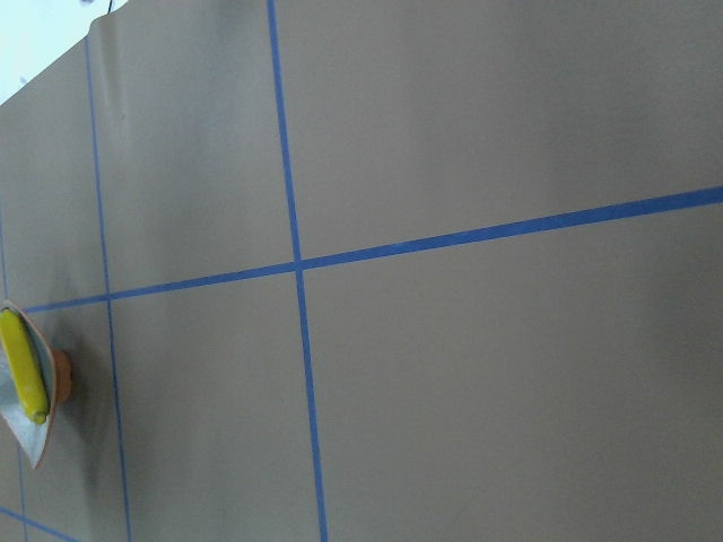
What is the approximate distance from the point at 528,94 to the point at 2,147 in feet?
3.40

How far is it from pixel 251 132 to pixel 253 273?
0.519 feet

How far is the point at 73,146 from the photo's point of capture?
83.5cm

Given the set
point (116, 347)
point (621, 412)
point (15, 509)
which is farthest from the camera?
point (15, 509)

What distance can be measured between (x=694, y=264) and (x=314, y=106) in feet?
1.19

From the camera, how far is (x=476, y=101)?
421 mm

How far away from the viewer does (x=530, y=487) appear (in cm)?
40.5

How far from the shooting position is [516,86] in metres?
0.40

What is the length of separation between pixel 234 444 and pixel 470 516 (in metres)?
0.30

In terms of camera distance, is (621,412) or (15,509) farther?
(15,509)

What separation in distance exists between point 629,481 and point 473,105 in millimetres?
303

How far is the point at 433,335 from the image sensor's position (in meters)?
0.45

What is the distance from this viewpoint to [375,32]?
0.48m

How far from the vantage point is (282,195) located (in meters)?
0.56

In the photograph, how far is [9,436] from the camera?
3.403ft

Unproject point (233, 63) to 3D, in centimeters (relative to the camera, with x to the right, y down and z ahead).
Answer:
(-14.7, -23.6, 59.7)

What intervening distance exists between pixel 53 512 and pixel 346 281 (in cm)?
80.2

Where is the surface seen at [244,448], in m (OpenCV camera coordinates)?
(-0.137, 0.210, 0.608)

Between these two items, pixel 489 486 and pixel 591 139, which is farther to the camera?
pixel 489 486

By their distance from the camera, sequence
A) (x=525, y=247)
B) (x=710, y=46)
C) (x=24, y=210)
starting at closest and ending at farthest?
(x=710, y=46) → (x=525, y=247) → (x=24, y=210)

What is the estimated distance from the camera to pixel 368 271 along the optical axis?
0.49m

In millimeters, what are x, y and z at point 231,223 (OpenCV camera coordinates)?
(-153, -54, 610)

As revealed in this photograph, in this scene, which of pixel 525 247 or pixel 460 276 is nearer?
pixel 525 247
